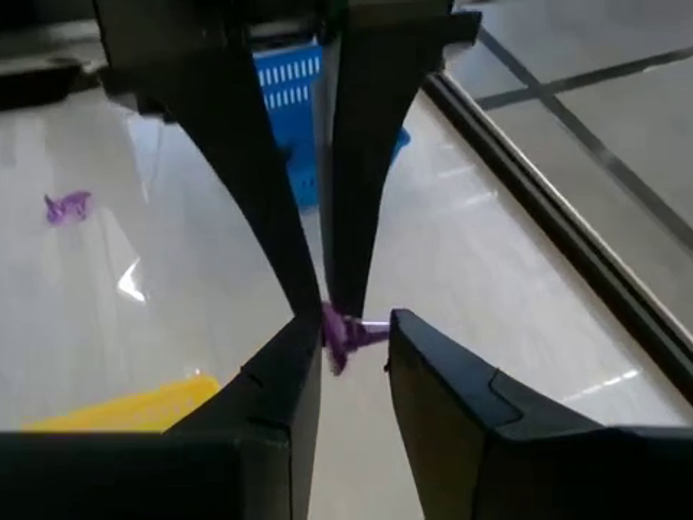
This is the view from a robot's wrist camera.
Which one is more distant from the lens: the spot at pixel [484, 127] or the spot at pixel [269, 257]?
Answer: spot at pixel [484, 127]
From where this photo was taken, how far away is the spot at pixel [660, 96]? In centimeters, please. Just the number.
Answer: 191.3
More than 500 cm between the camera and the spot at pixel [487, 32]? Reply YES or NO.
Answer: NO
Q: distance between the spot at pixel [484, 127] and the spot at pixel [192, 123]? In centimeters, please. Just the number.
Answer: 41.1
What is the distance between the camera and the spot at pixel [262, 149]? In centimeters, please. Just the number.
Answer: 10.4
